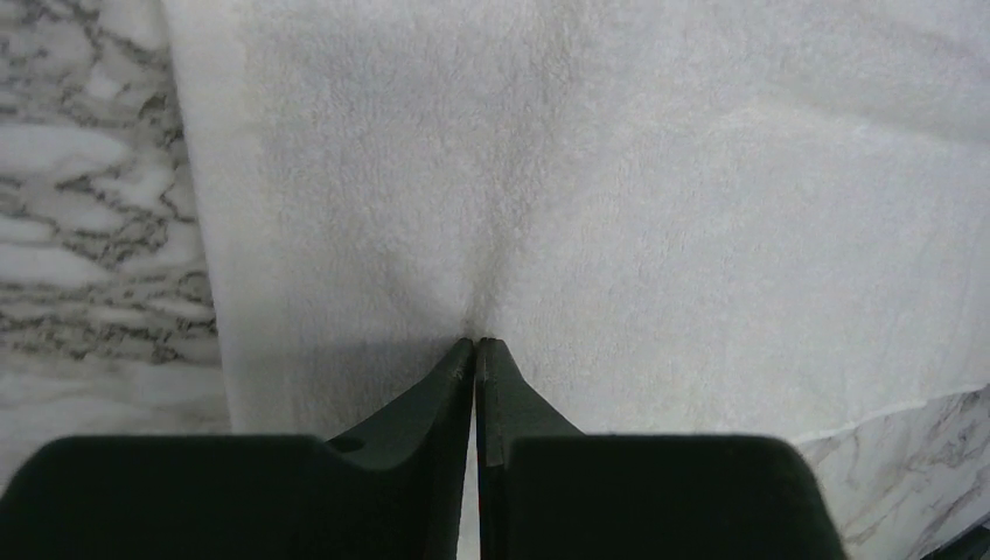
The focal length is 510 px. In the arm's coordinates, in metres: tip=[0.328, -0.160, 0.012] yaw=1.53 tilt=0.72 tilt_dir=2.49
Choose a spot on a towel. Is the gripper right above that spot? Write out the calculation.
Towel: pixel (650, 187)
Spot straight below the gripper: (469, 344)
Error right in the image ≈ 0.064 m
Error up in the image ≈ 0.045 m
Image right, in the arm's axes = (cos(yaw), sin(yaw)) = (cos(1.53), sin(1.53)) = (0.041, 0.999)
Image up, in the arm's axes = (-sin(yaw), cos(yaw)) = (-0.999, 0.041)
Move = error right · image right + error up · image up = 0.064 · (0.041, 0.999) + 0.045 · (-0.999, 0.041) = (-0.042, 0.066) m
Target = tip + move = (0.328, -0.160) + (-0.042, 0.066) = (0.286, -0.094) m
Length of the move = √((-0.042)² + 0.066²) = 0.078 m
Lined up (within 0.02 m)? 0.078 ≥ 0.02, so no
